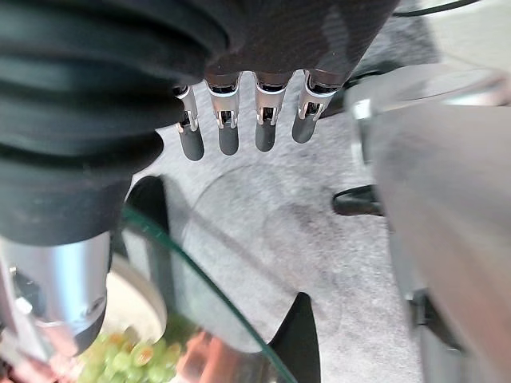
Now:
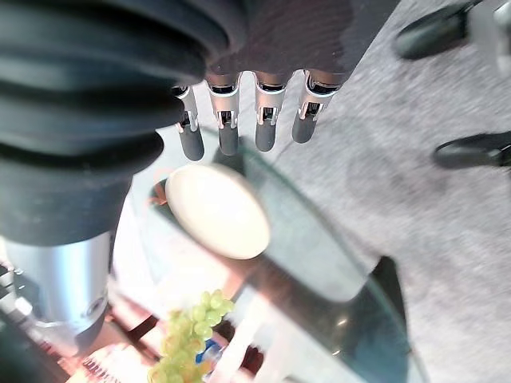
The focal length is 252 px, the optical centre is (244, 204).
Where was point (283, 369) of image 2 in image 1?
out of view
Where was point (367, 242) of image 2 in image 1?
[286, 280]
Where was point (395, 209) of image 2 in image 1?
[306, 249]
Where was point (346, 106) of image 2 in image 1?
[258, 154]
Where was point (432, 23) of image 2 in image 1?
hidden
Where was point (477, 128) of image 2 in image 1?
[366, 180]
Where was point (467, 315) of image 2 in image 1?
[372, 344]
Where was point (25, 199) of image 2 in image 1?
on the gripper
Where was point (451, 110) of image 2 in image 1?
[343, 165]
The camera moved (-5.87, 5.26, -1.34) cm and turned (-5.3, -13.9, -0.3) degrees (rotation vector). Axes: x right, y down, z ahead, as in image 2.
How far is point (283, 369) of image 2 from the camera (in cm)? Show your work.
Match in image 1: out of view, so can't triangulate
Estimated depth ≈ 71.5 cm
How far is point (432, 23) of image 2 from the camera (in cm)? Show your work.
Match in image 1: hidden, so can't triangulate
Estimated depth ≈ 45.1 cm
